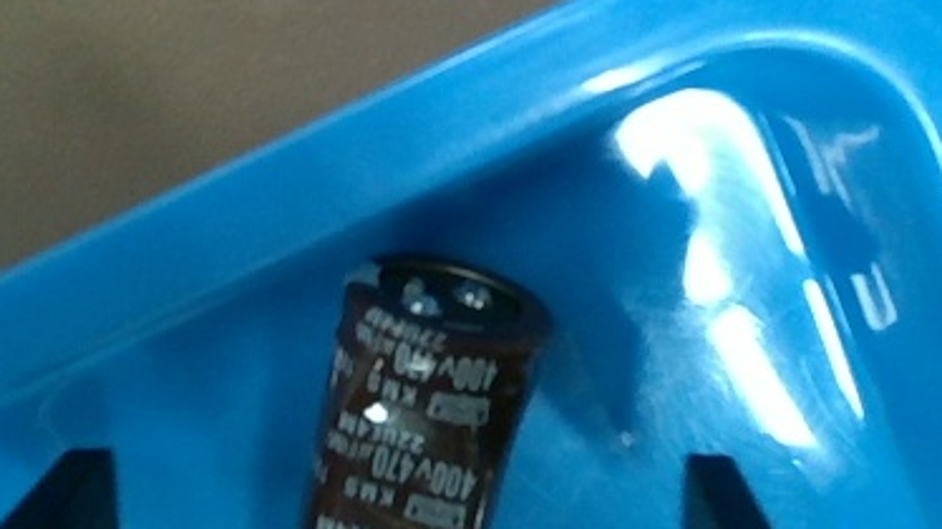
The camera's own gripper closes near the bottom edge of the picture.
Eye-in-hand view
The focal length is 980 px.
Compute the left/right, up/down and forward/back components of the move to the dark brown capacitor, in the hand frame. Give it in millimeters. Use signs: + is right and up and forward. (2, 18, -32)
